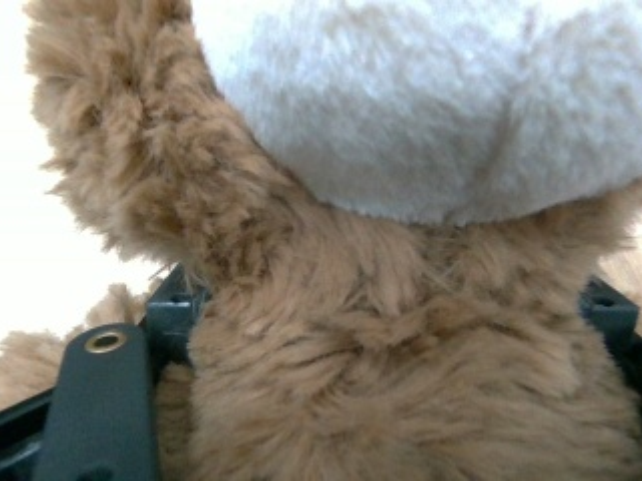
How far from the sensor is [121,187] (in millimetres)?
70

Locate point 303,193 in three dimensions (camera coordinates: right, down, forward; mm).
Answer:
(-3, -8, 70)

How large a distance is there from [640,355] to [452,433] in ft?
0.109

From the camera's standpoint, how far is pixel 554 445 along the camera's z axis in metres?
0.060

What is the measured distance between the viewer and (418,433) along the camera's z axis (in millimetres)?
62

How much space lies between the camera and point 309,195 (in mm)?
71

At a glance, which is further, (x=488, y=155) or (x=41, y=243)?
(x=41, y=243)

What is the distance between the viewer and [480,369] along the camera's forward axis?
65 mm

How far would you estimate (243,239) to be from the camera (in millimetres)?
71

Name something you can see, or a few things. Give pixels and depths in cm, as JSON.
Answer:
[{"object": "bear", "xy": [382, 331], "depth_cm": 6.8}]

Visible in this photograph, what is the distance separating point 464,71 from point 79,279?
149mm

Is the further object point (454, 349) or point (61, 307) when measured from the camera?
point (61, 307)

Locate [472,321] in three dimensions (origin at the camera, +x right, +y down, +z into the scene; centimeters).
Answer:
(2.3, 1.3, 6.7)

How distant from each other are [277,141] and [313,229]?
1.5 cm

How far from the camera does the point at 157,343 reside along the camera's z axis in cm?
7.5

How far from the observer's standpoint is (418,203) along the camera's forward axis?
0.220 feet
